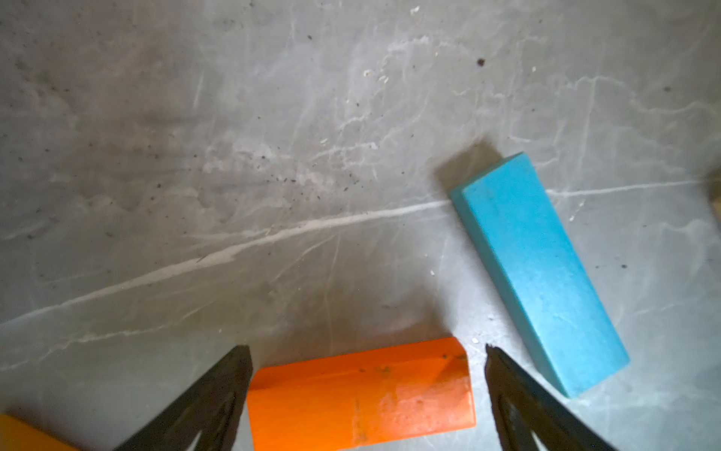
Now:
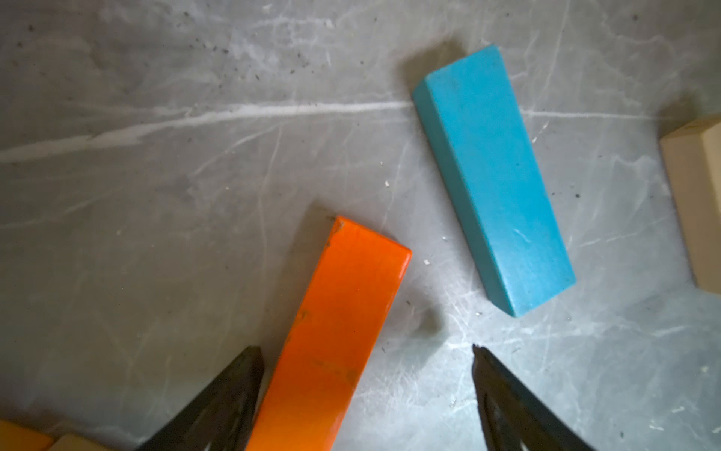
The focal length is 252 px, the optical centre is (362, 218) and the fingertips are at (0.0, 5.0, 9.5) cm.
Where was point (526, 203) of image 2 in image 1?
[568, 289]
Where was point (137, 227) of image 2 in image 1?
[233, 325]
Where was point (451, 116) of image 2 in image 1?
[488, 220]
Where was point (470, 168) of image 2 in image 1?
[510, 263]
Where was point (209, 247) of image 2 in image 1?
[287, 338]
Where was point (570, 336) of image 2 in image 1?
[632, 407]
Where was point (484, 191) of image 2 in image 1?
[525, 282]
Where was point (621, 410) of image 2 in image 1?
out of view
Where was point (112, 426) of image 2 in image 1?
out of view
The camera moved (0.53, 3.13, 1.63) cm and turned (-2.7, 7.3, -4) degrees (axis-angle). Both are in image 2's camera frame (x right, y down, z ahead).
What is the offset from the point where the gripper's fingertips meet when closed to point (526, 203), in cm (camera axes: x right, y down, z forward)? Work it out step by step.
Match in image 1: (568, 289)
Lens distortion: small
Without the rotation = (568, 289) rotated by (2.7, -7.3, 4) degrees = (513, 283)
Shift in y = 283 - 203 = 80 px
Pixels from centre = 283 - 218 = 65 px
Depth = (focal length · move down - pixels from centre · move ahead) / shift = (252 · 3.13 - 65 · 1.63) / 80 = (788.76 - 105.95) / 80 = 682.81 / 80 = 8.5 cm
Right of the camera = (x - centre x) · depth / focal length = (526 - 362) · 8.5 / 252 = 5.5 cm
Down from the camera = (y - centre y) · depth / focal length = (203 - 218) · 8.5 / 252 = -0.5 cm
From the fingertips = (right, down, depth) - fingertips = (5.5, -0.5, 8.5) - (0.0, 5.0, 9.5) = (5.5, -5.5, -1.0) cm
Would the fingertips close on that exact spot? no
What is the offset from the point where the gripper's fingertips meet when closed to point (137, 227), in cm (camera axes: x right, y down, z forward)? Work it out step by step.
Match in image 1: (233, 325)
Lens distortion: small, but non-square pixels can throw off triangulation
Depth by eye ≈ 8.8 cm
Right of the camera = (x - centre x) · depth / focal length = (137 - 362) · 8.8 / 252 = -7.9 cm
Down from the camera = (y - centre y) · depth / focal length = (227 - 218) · 8.8 / 252 = 0.3 cm
From the fingertips = (right, down, depth) - fingertips = (-7.9, 0.3, 8.8) - (0.0, 5.0, 9.5) = (-7.9, -4.7, -0.7) cm
Would the fingertips close on that exact spot? no
